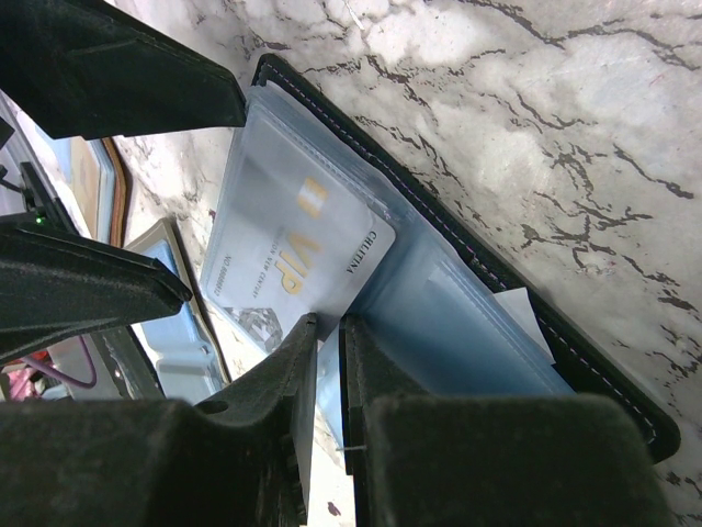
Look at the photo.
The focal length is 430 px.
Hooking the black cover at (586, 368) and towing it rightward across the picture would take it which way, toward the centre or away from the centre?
Away from the centre

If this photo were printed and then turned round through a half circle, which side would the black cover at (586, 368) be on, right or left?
Left

